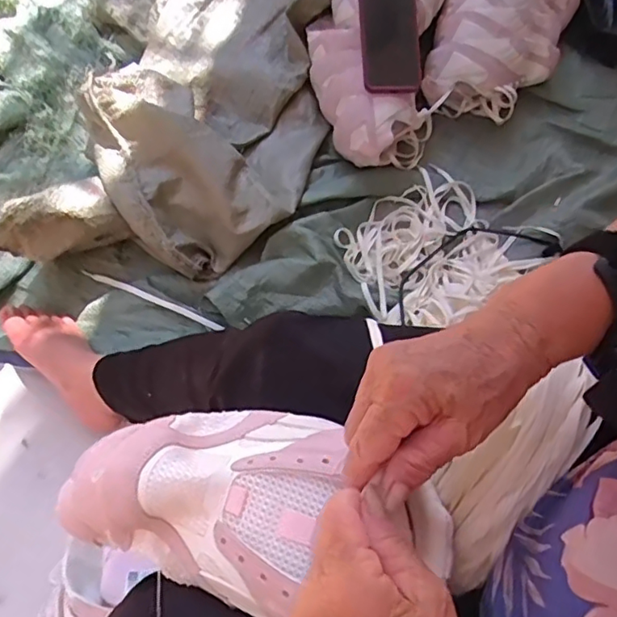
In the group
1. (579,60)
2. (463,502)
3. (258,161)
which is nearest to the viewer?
(463,502)

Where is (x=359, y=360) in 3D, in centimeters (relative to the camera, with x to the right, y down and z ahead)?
(3.8, 3.8, 41.6)

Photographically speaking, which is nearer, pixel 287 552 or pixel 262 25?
pixel 287 552

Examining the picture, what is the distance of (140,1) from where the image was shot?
3.093ft

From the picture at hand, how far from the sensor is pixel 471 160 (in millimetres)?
912

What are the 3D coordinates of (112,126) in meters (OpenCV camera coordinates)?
(-0.257, -0.239, 0.730)

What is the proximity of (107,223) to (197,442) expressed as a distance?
448mm

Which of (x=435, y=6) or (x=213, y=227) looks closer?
(x=213, y=227)

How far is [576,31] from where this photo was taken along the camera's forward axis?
1.012 m

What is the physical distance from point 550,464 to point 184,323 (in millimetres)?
532

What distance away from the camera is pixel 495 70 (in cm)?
86.3

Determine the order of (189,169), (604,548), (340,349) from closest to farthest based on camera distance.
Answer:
(604,548) → (340,349) → (189,169)

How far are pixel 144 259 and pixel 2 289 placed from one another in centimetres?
19.1

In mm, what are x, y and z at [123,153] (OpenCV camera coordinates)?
(-244, -206, 739)

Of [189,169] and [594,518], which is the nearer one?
[594,518]

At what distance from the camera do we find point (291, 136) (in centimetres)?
86.3

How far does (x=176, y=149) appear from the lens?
0.724 m

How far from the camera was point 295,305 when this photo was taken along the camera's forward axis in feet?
2.522

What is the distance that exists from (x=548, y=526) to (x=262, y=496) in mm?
176

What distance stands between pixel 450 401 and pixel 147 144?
1.971 ft

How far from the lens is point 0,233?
66.6cm

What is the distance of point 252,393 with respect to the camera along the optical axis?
0.443 m

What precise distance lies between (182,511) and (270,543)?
5.9 centimetres
